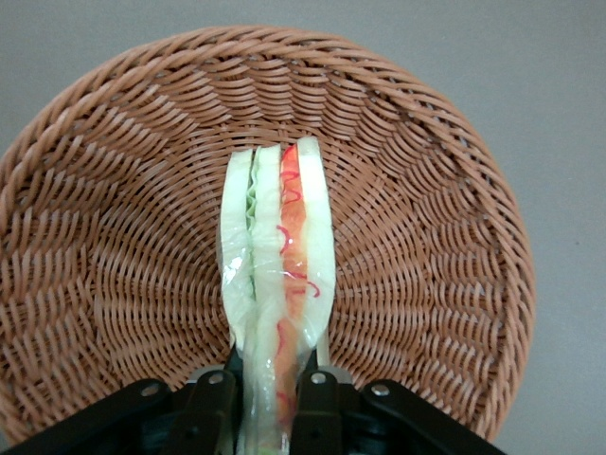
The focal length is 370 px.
Prompt: Give the pixel coordinates of a sandwich. It may not be in the frame, in which case answer "absent".
Response: (278, 256)

